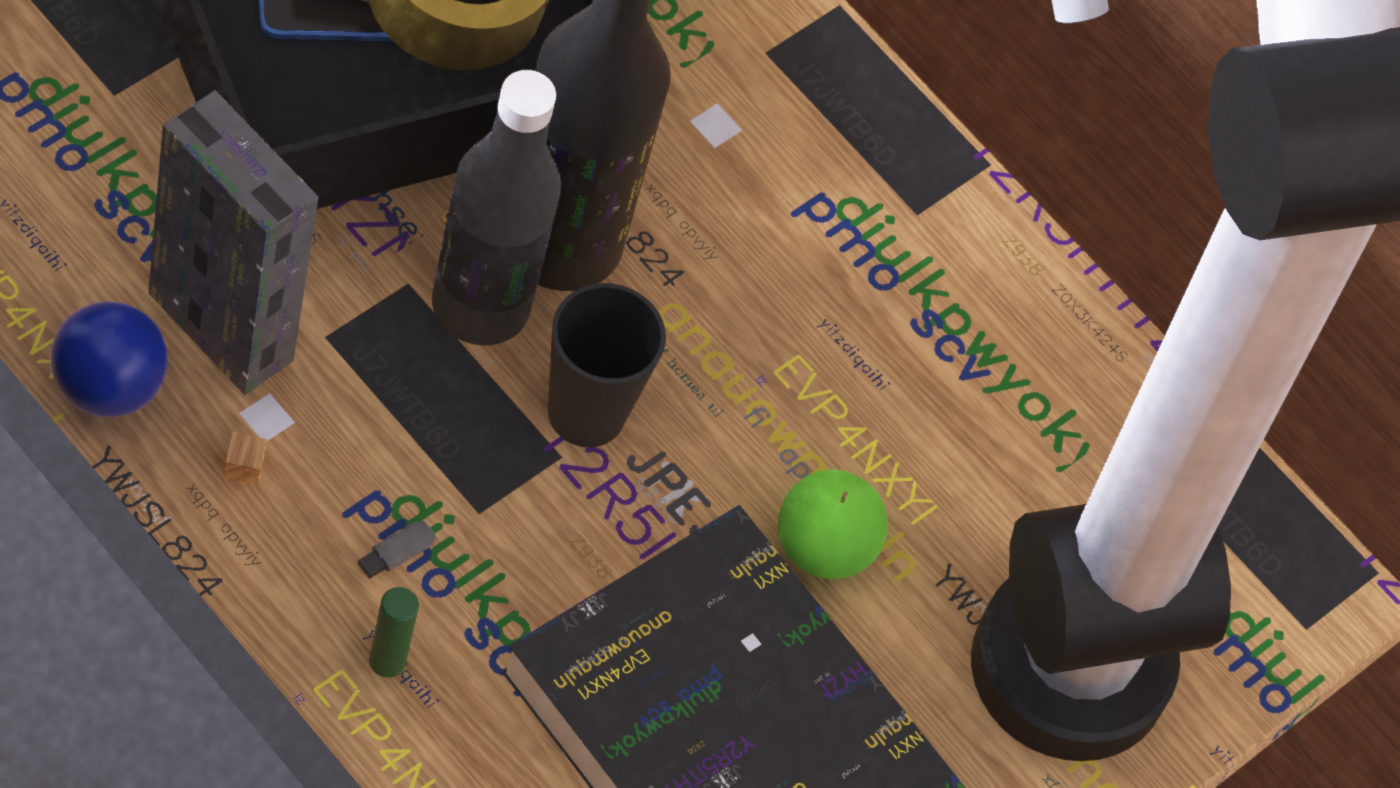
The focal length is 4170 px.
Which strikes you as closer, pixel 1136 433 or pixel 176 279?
pixel 1136 433

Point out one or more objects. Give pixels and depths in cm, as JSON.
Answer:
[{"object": "bottle", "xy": [500, 219], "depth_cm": 235.6}, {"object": "cylinder", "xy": [393, 632], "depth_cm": 231.3}]

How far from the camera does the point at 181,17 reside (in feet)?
8.215

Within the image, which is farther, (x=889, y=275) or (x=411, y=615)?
(x=889, y=275)

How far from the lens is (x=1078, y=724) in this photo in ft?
7.813

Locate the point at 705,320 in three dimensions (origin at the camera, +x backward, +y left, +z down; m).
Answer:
(-2.512, -0.003, -0.044)

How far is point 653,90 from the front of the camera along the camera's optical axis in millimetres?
2347

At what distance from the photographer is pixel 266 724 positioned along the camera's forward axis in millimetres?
1826

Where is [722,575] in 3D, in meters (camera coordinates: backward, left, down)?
(-2.390, -0.013, 0.104)

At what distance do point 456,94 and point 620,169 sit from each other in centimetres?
20.2

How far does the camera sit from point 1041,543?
230.1 cm

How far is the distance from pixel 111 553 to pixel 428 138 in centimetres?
67.5

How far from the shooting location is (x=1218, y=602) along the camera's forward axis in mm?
2304

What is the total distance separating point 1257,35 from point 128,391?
33.89 inches

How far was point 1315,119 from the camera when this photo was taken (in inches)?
74.90

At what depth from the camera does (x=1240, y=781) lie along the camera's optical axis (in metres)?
3.381

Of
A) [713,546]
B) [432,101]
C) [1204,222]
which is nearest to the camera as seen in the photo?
[713,546]

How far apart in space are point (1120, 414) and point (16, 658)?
2.501 feet
